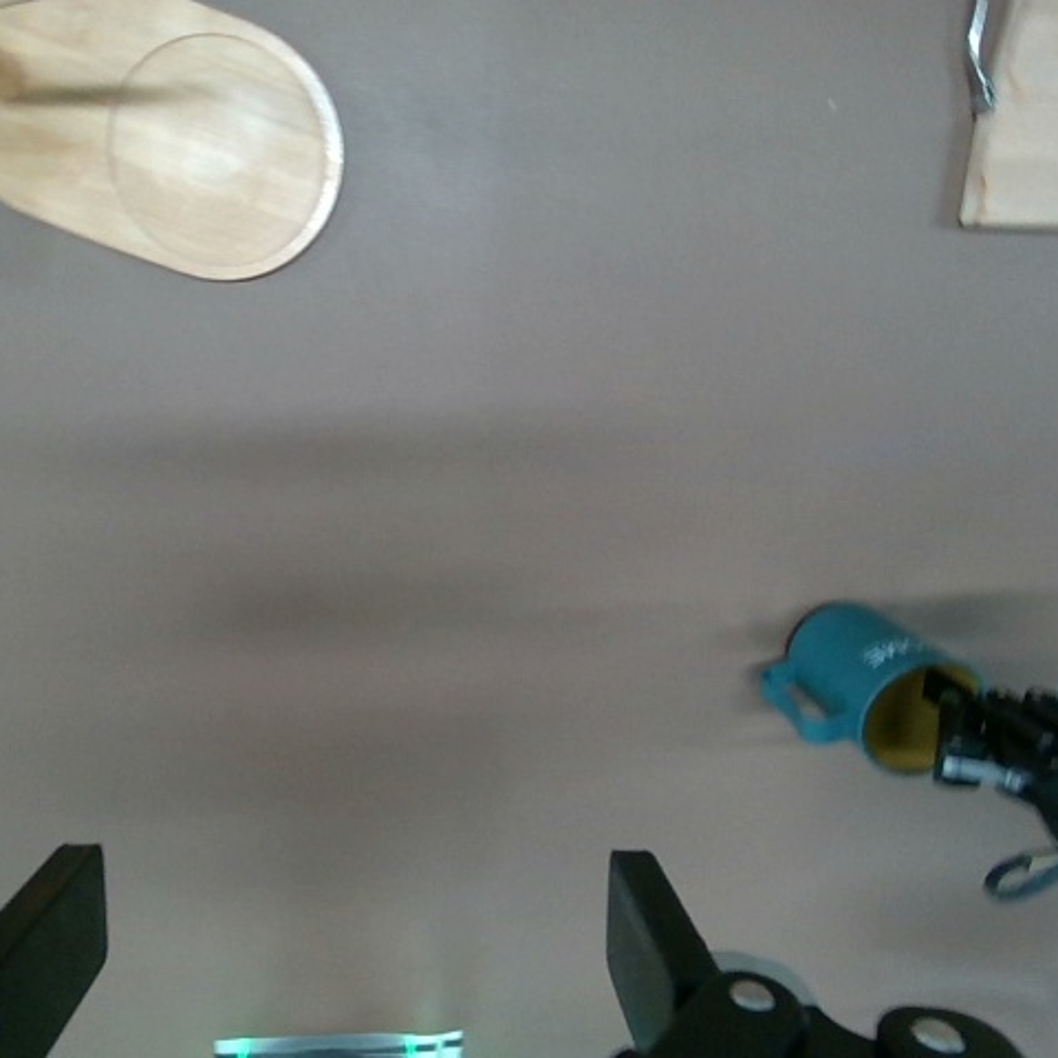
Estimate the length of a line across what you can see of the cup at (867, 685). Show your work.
Actual size ≈ 8.0 cm
Edge pixels: (836, 739), (901, 629)
Apparent size = sqrt((901 - 836)^2 + (739 - 629)^2) = 128 px
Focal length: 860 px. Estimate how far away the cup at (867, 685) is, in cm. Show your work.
Distance from the camera = focal length * actual size / apparent size = 860 * 8.0 / 128 = 53.8 cm
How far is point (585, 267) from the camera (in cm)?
50.9
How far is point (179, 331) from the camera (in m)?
0.506
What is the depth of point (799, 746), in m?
0.624
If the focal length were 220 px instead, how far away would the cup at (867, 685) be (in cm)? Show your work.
Distance from the camera = focal length * actual size / apparent size = 220 * 8.0 / 128 = 13.8 cm
